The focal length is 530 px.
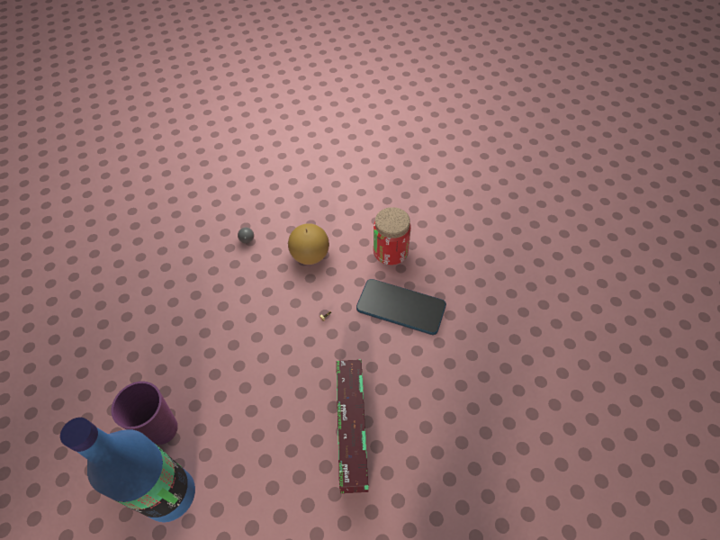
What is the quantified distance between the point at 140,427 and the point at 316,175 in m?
0.627

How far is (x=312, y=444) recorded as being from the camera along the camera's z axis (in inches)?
32.09

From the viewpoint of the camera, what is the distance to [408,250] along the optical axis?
3.263 ft

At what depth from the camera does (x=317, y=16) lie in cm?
148.2

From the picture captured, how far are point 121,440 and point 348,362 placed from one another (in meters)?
0.357

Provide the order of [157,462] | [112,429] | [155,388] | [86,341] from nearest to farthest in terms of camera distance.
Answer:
[157,462]
[155,388]
[112,429]
[86,341]

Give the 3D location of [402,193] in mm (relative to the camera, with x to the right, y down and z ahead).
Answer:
(90, -160, 1103)

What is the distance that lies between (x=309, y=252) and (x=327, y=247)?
0.039 meters

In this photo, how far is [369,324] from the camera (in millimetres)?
931

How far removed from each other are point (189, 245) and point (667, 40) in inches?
52.38

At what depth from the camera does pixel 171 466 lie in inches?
27.10

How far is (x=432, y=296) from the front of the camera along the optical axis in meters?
0.953

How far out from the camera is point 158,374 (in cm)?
88.3

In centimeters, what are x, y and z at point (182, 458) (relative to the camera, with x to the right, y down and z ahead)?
(-27.2, 28.9, 80.5)

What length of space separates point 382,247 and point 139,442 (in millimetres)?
515

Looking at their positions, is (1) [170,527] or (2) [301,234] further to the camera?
(2) [301,234]

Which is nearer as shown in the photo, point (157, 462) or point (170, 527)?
point (157, 462)

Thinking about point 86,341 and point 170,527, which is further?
point 86,341

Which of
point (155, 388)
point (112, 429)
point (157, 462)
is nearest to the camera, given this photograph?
point (157, 462)

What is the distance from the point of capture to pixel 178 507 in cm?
73.3

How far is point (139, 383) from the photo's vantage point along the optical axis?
0.757 meters

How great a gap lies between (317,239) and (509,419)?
0.447m

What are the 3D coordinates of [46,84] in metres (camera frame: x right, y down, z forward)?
(-0.791, -0.469, 1.326)
